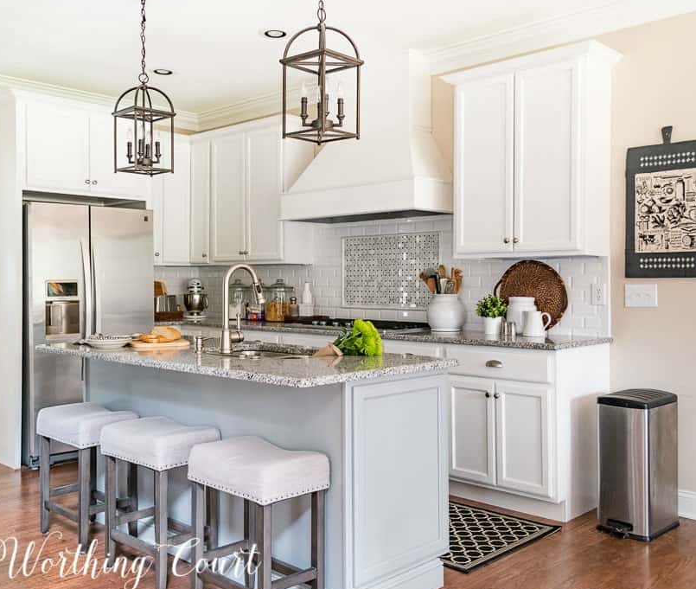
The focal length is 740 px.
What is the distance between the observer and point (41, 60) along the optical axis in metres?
4.98

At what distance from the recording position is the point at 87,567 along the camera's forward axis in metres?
3.15

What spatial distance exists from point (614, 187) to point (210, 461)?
2.67 meters

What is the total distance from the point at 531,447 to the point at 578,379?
436 mm

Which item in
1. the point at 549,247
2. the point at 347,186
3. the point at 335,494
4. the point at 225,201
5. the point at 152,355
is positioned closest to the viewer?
the point at 335,494

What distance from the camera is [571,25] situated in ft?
13.7

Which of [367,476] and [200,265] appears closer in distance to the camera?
[367,476]

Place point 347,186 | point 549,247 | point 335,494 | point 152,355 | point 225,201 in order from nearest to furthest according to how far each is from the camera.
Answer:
1. point 335,494
2. point 152,355
3. point 549,247
4. point 347,186
5. point 225,201

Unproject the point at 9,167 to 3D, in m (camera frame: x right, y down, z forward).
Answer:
(-2.27, -0.85, 4.99)

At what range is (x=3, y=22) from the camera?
427cm

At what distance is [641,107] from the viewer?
396 cm

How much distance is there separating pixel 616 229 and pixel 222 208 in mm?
3150

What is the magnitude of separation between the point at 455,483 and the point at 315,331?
1318 mm

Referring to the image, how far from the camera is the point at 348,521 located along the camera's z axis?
2601 mm

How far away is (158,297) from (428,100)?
2.73 metres

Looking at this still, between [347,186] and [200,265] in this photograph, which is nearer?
[347,186]

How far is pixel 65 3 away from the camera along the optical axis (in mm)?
3992

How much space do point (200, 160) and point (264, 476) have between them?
13.8 ft

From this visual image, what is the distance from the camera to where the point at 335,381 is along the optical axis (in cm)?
246

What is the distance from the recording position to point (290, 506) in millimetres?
2816

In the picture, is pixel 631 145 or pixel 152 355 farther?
pixel 631 145

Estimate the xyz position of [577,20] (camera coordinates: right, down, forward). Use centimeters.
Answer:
(127, -152, 413)

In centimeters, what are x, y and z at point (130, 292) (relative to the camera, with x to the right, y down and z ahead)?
(-157, -1, 535)
